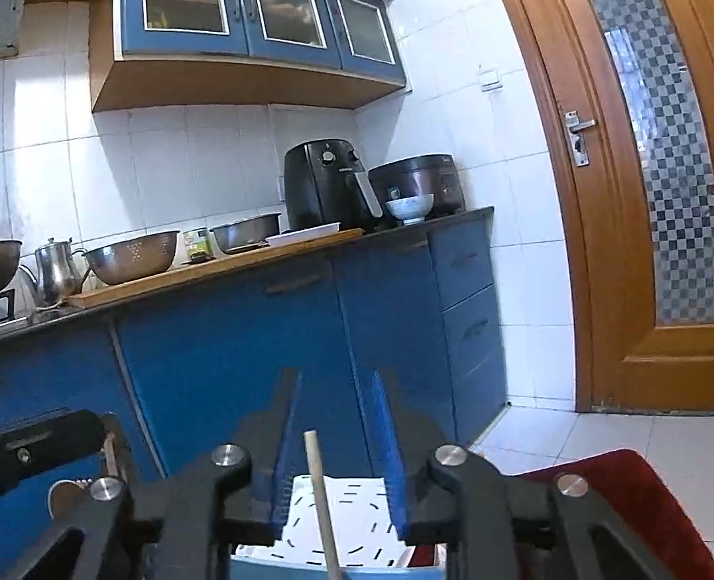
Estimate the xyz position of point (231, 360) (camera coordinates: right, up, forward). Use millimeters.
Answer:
(-223, -128, 695)

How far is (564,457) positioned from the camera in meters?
1.115

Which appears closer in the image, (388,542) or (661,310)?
(388,542)

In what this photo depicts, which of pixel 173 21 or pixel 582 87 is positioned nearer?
pixel 173 21

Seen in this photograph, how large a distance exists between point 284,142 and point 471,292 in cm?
85.5

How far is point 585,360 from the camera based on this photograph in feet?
4.203

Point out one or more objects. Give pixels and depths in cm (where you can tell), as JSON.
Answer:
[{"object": "caddy", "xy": [281, 578], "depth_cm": 13.8}, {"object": "thin wooden stick", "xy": [327, 518]}]

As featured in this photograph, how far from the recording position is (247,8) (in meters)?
0.938

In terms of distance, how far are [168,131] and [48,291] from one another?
2.026 feet

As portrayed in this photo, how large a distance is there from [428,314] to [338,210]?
0.388 meters

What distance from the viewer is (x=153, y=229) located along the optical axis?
1.065 m

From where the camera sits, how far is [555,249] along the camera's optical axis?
4.214 ft

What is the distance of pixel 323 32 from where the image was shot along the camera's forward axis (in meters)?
1.145

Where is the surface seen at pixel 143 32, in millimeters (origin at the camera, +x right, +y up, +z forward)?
(-504, 617, 731)

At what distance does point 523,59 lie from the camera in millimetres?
1157

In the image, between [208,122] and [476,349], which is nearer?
[208,122]

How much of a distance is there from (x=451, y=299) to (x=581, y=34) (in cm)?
99.7

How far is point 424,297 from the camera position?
112.0 centimetres
